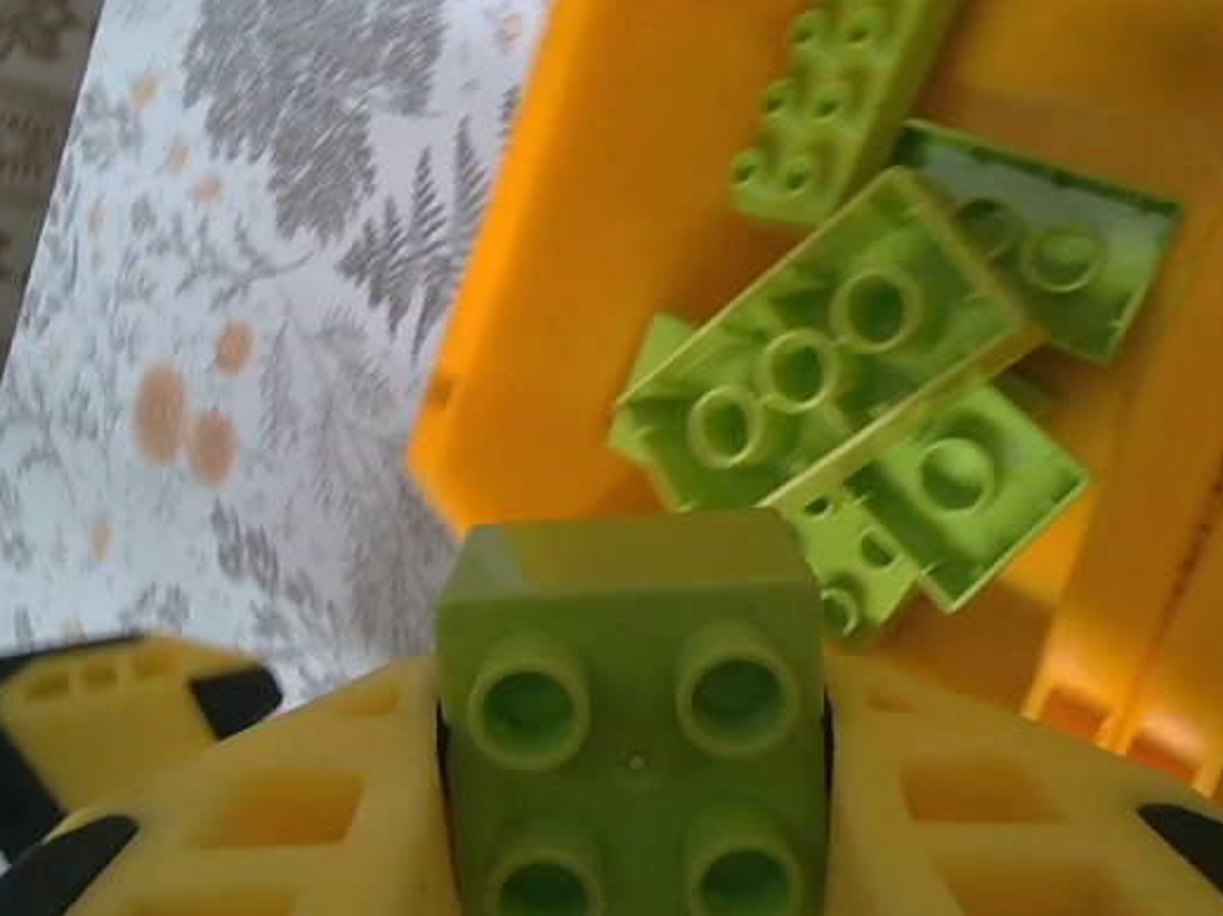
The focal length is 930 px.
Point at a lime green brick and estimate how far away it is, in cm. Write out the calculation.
Position in the image: (633, 685)
Edge pixels: (447, 725), (822, 713)
Apparent span = √((822 − 447)² + (725 − 713)²) = 375 px
Real span ≈ 3.0 cm
Depth = focal length × real span / apparent span = 930 × 3.0 / 375 = 7.4 cm
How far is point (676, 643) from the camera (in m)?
0.072
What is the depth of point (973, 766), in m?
0.068
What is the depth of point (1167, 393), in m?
0.104
